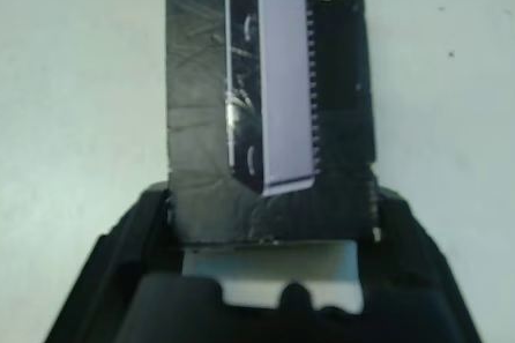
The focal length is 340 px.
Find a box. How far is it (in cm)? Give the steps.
Position in the image: (271, 151)
Endpoints: (167, 93), (369, 88)
Size in pixels = √((369 - 167)² + (93 - 88)²) = 202 px
Actual size ≈ 5.6 cm
Distance from the camera = focal length × actual size / size in pixels = 340 × 5.6 / 202 = 9.4 cm
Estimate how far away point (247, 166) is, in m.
0.09
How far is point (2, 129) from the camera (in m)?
0.11
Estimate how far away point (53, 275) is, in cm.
10.1
